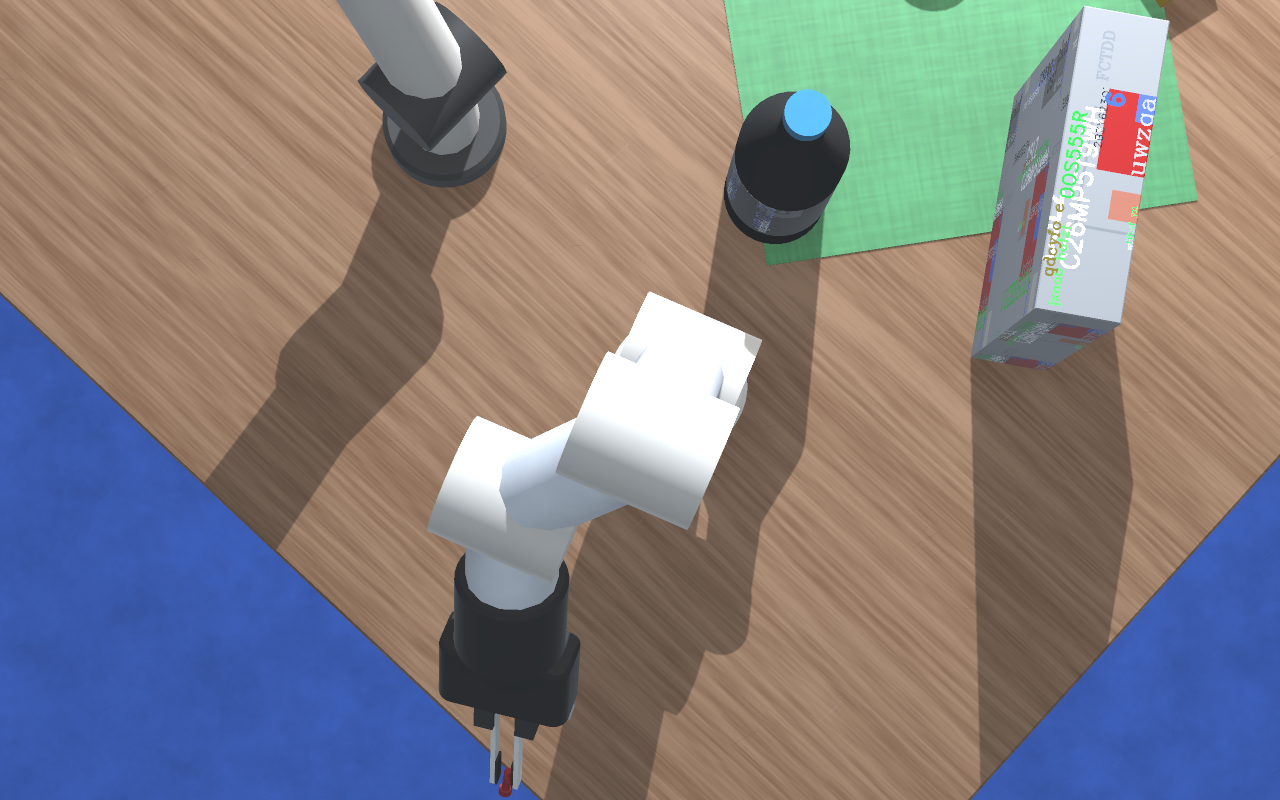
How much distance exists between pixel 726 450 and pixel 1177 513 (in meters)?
0.34

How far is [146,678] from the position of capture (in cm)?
278.1

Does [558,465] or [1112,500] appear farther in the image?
[1112,500]

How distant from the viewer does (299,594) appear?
2.79 meters

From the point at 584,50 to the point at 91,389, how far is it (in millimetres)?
995

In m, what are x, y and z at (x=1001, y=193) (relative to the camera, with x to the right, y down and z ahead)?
(0.266, -0.152, 1.977)

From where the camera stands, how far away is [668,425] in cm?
153.1

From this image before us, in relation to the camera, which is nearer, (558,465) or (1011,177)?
(558,465)

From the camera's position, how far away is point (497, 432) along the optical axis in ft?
5.42

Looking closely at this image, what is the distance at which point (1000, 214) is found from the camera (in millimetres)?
1961

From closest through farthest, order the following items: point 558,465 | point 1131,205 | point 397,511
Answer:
1. point 558,465
2. point 1131,205
3. point 397,511

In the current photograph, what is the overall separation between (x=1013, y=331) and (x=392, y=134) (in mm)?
479

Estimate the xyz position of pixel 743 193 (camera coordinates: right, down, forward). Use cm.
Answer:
(7.2, -14.3, 186.4)

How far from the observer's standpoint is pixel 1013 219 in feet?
6.18

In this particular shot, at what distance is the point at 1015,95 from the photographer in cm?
199.8

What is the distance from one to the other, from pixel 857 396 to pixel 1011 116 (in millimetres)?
239

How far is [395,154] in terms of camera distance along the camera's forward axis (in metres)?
1.96
